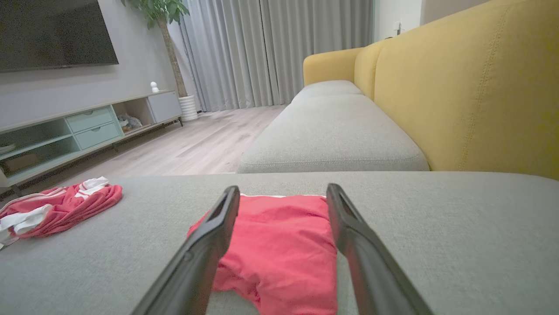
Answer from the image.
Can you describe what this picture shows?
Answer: A gripper's two dark fingers are over a folded red cloth on a grey and yellow sofa, with another red and white cloth to the left and a TV, a low cabinet, a potted plant and grey curtains in the background.
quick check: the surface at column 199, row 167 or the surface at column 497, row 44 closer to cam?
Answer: surface at column 497, row 44
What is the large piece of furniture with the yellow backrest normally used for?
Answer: It is a sofa, used for sitting or lounging on.
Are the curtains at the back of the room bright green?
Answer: No, they are grey.
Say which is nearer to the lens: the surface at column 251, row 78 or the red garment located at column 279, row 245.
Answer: red garment located at column 279, row 245
